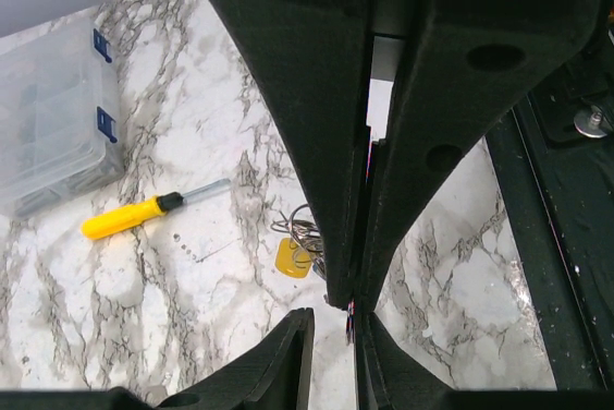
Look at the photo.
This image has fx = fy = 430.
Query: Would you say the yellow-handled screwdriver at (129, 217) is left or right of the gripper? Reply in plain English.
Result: Horizontally, the yellow-handled screwdriver at (129, 217) is offset from the gripper to the left.
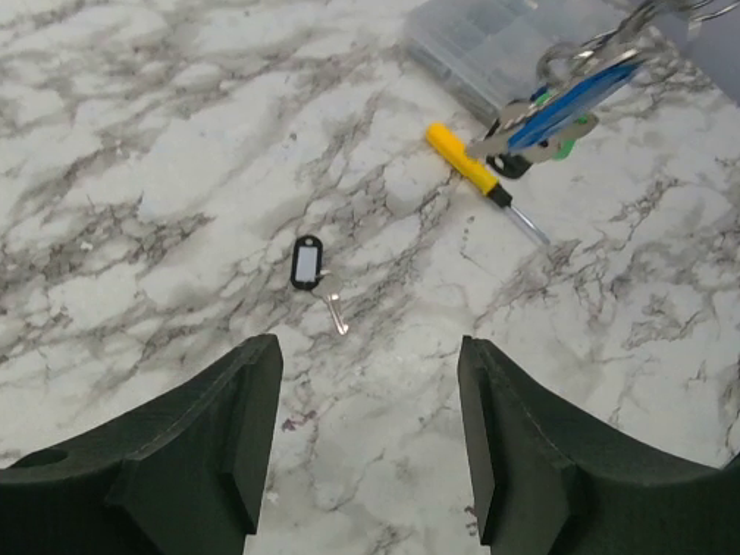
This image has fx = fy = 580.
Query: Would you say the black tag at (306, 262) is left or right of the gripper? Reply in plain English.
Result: Horizontally, the black tag at (306, 262) is offset from the gripper to the left.
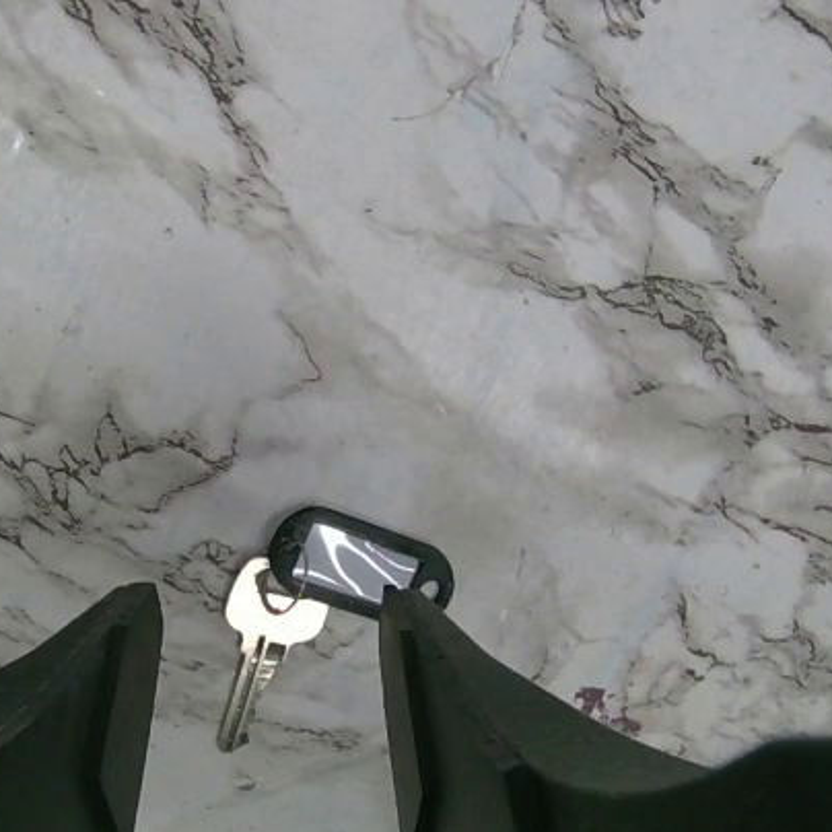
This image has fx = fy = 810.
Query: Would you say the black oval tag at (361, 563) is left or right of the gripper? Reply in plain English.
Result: Horizontally, the black oval tag at (361, 563) is offset from the gripper to the right.
